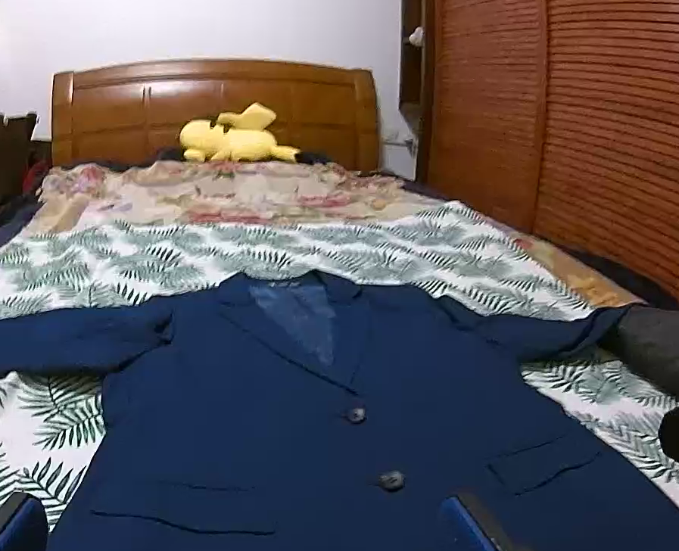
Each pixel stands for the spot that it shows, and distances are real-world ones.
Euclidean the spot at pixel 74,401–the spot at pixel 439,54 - 181.6 cm
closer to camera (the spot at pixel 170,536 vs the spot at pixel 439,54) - the spot at pixel 170,536
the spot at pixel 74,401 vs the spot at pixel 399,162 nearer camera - the spot at pixel 74,401
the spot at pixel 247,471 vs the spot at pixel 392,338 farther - the spot at pixel 392,338
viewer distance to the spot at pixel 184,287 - 67.3 cm
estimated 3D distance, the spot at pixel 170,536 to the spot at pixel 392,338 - 38.4 cm
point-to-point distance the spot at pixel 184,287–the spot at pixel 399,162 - 178.3 cm
